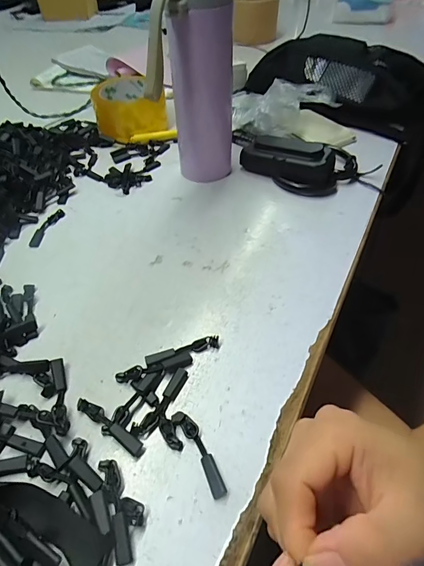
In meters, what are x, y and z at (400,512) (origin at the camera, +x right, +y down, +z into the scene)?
(0.073, 0.089, 0.145)

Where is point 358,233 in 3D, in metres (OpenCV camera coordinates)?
(0.147, -0.050, 0.367)

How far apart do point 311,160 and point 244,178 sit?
0.082 m

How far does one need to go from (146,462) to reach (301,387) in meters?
0.118

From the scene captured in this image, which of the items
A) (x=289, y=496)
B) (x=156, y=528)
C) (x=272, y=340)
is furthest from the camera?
(x=272, y=340)

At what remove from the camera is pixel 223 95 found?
391 millimetres

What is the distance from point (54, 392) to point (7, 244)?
191 mm

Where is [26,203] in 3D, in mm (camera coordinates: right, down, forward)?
(-210, -90, 402)

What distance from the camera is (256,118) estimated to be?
18.89 inches

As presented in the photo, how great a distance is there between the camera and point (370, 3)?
32.30 inches

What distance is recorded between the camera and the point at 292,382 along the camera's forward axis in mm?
268

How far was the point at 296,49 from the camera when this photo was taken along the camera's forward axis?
0.524 meters

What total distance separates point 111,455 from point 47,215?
0.913 feet

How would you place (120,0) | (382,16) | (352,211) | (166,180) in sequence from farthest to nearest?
1. (120,0)
2. (382,16)
3. (166,180)
4. (352,211)

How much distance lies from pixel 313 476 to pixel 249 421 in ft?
0.313

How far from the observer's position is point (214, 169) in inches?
17.24

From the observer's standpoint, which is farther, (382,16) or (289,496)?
(382,16)

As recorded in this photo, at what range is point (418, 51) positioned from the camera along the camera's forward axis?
1.029m

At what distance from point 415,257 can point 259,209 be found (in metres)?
0.355

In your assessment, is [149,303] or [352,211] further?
[352,211]

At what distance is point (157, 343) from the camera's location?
0.292 metres

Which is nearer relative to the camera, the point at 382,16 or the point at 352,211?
the point at 352,211

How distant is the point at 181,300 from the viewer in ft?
1.053
